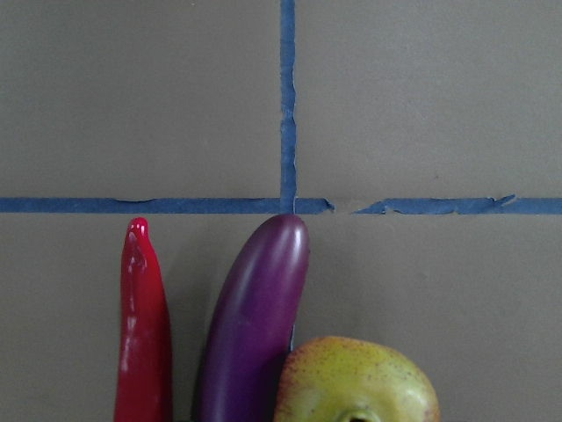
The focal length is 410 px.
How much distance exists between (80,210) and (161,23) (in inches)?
5.58

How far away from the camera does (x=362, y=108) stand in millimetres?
265

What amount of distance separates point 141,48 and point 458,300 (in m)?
0.264

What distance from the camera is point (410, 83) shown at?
0.877 feet

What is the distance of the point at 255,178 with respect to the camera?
0.258 meters

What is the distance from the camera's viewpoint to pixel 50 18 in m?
0.293

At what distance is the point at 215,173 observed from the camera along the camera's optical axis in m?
0.260

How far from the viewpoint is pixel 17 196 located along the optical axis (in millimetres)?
264

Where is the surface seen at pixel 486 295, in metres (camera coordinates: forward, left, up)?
(0.237, -0.119, -0.050)

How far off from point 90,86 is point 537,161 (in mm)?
297

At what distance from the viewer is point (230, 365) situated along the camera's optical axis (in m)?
0.198

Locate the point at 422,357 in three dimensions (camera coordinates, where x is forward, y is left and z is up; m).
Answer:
(0.232, -0.080, -0.084)

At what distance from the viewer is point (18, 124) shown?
27.5 centimetres

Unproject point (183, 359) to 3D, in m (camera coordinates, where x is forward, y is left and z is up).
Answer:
(0.237, 0.057, -0.087)

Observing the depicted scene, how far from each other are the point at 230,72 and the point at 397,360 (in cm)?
20.6

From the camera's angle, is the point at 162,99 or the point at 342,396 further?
the point at 162,99

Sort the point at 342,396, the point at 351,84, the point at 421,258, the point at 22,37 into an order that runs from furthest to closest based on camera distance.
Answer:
the point at 22,37
the point at 351,84
the point at 421,258
the point at 342,396

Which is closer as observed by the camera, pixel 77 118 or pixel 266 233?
pixel 266 233

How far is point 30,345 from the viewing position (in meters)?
0.243

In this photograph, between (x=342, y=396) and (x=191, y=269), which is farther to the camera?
(x=191, y=269)

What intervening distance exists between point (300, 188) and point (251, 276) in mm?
72

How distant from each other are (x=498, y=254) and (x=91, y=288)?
9.70 inches

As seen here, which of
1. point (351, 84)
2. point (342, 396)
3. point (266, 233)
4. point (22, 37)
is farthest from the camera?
point (22, 37)
